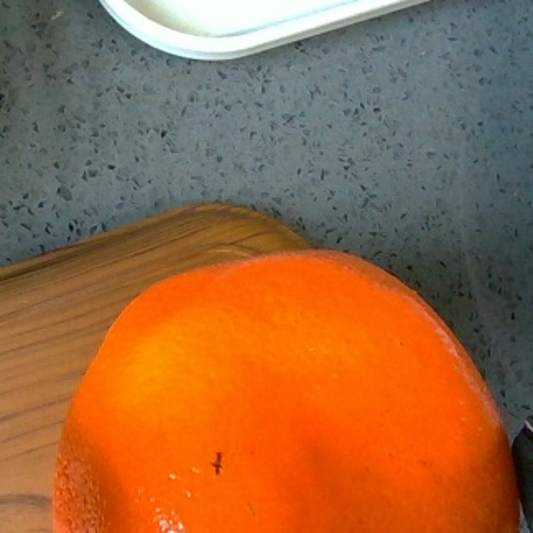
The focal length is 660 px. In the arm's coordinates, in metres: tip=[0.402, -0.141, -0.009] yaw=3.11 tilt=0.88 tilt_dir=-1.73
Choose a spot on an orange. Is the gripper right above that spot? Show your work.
Orange: pixel (285, 494)
Where the gripper would land: (245, 432)
Gap right in the image ≈ 0.001 m
Gap up in the image ≈ -0.010 m
Image right, in the arm's axes = (cos(yaw), sin(yaw)) = (cos(3.11), sin(3.11)) = (-1.000, 0.032)
Image up, in the arm's axes = (-sin(yaw), cos(yaw)) = (-0.032, -1.000)
Move = gap right * image right + gap up * image up = 0.001 * (-1.000, 0.032) + (-0.010) * (-0.032, -1.000) = (-0.001, 0.010) m
Goal = tip + move = (0.402, -0.141) + (-0.001, 0.010) = (0.401, -0.131) m
Length of the move = sqrt((-0.001)^2 + 0.010^2) = 0.010 m
Lined up (within 0.02 m)? 0.010 < 0.02, so yes
